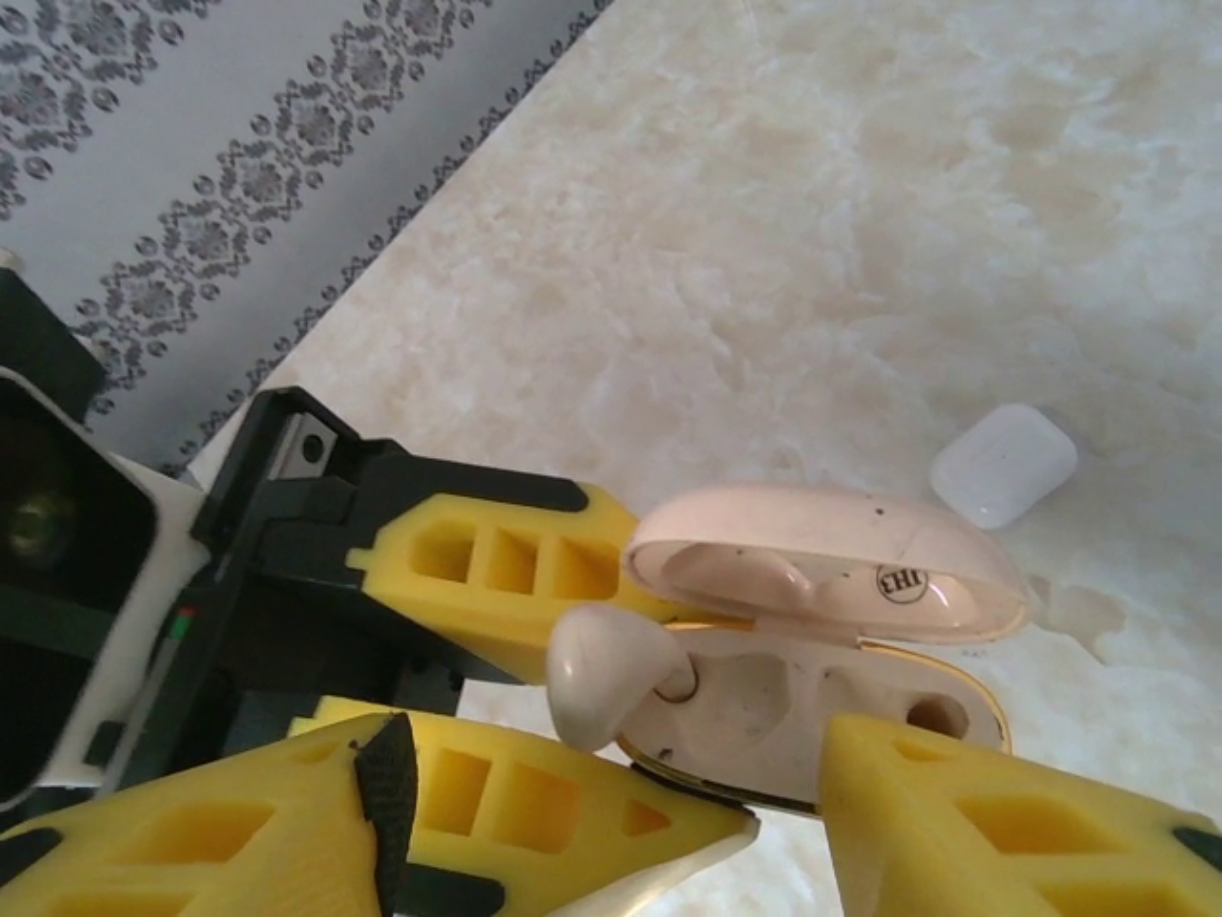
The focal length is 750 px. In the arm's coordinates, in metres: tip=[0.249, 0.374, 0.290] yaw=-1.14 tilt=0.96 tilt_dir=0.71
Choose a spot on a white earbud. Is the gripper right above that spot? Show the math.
White earbud: pixel (608, 654)
Spot straight below the gripper: (631, 754)
Gap right in the picture ≈ 0.001 m
Gap up in the picture ≈ 0.011 m
Picture right, in the arm's axes = (cos(yaw), sin(yaw)) = (cos(-1.14), sin(-1.14)) = (0.418, -0.909)
Picture up, in the arm's axes = (-sin(yaw), cos(yaw)) = (0.909, 0.418)
Move = gap right * picture right + gap up * picture up = 0.001 * (0.418, -0.909) + 0.011 * (0.909, 0.418) = (0.010, 0.004) m
Target = tip + move = (0.249, 0.374) + (0.010, 0.004) = (0.259, 0.378) m
Distance to move = sqrt(0.010^2 + 0.004^2) = 0.011 m
Lined up (within 0.02 m)? 0.011 < 0.02, so yes
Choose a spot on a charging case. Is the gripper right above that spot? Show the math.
Charging case: pixel (825, 572)
Spot straight below the gripper: (631, 754)
Gap right in the picture ≈ 0.028 m
Gap up in the picture ≈ 0.022 m
Picture right, in the arm's axes = (cos(yaw), sin(yaw)) = (cos(-1.14), sin(-1.14)) = (0.418, -0.909)
Picture up, in the arm's axes = (-sin(yaw), cos(yaw)) = (0.909, 0.418)
Move = gap right * picture right + gap up * picture up = 0.028 * (0.418, -0.909) + 0.022 * (0.909, 0.418) = (0.032, -0.016) m
Target = tip + move = (0.249, 0.374) + (0.032, -0.016) = (0.281, 0.358) m
Distance to move = sqrt(0.032^2 + (-0.016)^2) = 0.036 m
Lined up (within 0.02 m)? 0.036 >= 0.02, so no
